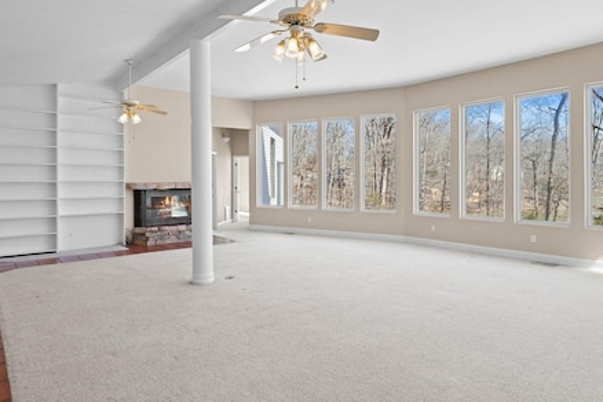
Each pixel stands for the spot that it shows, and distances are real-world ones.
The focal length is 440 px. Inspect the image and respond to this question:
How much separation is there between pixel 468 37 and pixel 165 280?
4.92 meters

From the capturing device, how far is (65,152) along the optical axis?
24.8ft

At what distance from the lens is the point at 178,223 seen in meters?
8.86

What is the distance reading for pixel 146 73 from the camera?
6433 mm

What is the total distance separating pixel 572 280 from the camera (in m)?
5.59

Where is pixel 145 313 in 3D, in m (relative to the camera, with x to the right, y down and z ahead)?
(-1.49, 1.05, 4.21)

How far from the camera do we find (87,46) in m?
5.13

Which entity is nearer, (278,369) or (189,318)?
(278,369)

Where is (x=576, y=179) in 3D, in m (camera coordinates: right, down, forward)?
(3.97, -0.32, 6.41)

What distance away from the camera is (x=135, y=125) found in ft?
27.9

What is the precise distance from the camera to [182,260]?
669 centimetres

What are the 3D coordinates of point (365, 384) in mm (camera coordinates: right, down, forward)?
(397, 1141, 2839)

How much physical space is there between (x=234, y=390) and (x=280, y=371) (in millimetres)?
372

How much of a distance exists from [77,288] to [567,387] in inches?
189

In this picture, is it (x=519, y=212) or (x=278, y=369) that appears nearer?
(x=278, y=369)

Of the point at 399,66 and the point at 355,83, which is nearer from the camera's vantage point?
the point at 399,66

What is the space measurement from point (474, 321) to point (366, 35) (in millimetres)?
2705

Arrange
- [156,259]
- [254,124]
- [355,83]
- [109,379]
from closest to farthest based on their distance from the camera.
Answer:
[109,379] → [156,259] → [355,83] → [254,124]

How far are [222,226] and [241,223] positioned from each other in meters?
0.81

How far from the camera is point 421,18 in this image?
15.7ft

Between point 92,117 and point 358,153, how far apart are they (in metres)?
5.22

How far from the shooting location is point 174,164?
29.6 feet

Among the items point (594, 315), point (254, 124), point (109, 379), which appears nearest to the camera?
point (109, 379)
